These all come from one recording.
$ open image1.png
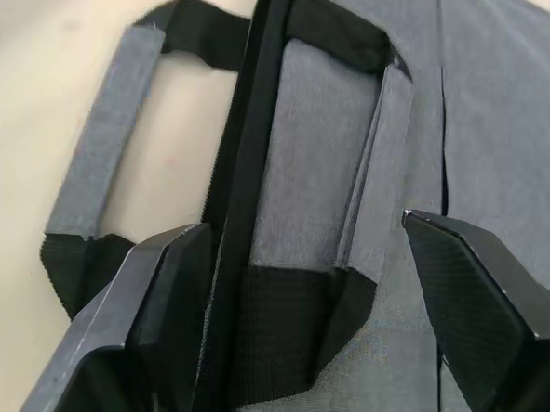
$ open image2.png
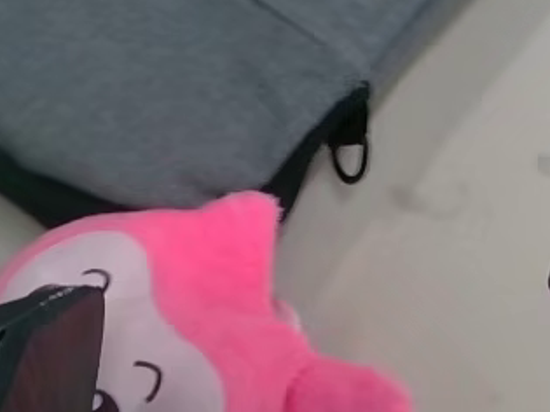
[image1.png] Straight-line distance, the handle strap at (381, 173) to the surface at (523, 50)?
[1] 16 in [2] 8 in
[2] 8 in
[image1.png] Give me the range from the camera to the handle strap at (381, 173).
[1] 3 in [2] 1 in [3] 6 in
[3] 6 in
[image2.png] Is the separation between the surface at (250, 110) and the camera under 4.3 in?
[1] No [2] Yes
[1] No
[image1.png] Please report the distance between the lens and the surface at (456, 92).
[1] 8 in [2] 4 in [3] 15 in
[1] 8 in
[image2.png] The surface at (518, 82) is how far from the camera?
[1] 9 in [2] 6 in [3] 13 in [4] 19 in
[1] 9 in
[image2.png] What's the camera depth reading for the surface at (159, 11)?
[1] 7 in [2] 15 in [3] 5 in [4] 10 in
[1] 7 in
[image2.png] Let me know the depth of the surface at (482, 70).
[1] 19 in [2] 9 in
[2] 9 in
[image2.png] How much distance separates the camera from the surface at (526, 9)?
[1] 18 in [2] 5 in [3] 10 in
[3] 10 in
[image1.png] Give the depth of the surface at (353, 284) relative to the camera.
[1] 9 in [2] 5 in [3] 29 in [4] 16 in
[2] 5 in
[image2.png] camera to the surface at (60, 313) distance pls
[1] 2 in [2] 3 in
[2] 3 in
